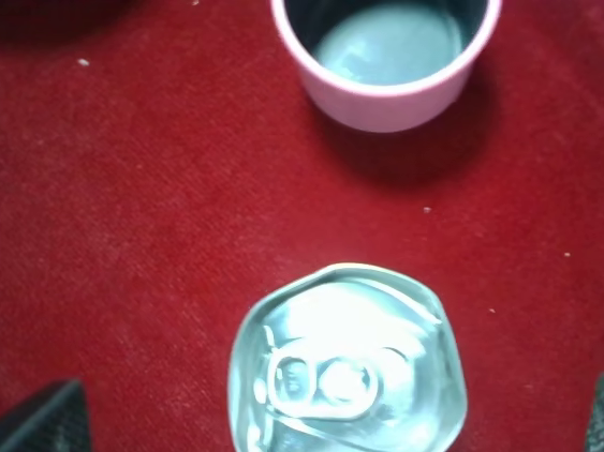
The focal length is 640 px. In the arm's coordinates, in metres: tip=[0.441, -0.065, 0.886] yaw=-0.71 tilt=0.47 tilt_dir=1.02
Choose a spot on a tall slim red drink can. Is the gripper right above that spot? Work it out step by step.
Tall slim red drink can: at (345, 397)
Going straight down, the gripper lands at: (346, 409)
Offset right in the image ≈ 0.000 m
Offset up in the image ≈ 0.003 m
Image right, in the arm's axes = (cos(yaw), sin(yaw)) = (cos(-0.71), sin(-0.71)) = (0.758, -0.652)
Image up, in the arm's axes = (-sin(yaw), cos(yaw)) = (0.652, 0.758)
Move = offset right * image right + offset up * image up = 0.000 * (0.758, -0.652) + 0.003 * (0.652, 0.758) = (0.002, 0.002) m
Target = tip + move = (0.441, -0.065) + (0.002, 0.002) = (0.443, -0.063) m
Distance to move = sqrt(0.002^2 + 0.002^2) = 0.003 m
Lined up (within 0.02 m)? 0.003 < 0.02, so yes
